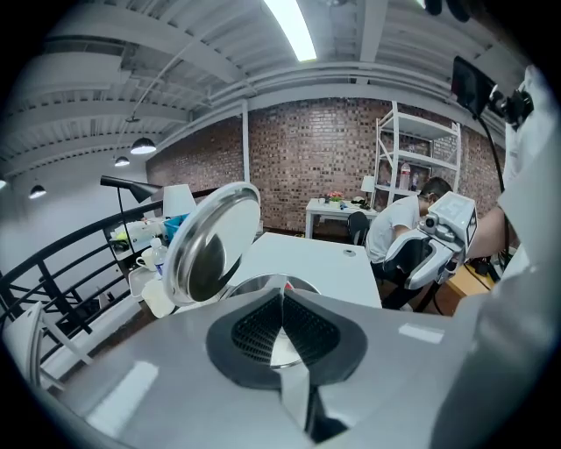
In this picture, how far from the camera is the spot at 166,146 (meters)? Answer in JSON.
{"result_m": 3.18}
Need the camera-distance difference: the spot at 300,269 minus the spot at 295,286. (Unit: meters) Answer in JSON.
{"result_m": 0.34}
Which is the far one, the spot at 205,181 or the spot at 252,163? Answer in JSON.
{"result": "spot at 205,181"}
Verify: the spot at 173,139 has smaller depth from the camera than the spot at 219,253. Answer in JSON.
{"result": false}
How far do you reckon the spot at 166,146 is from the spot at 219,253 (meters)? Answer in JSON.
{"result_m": 5.49}
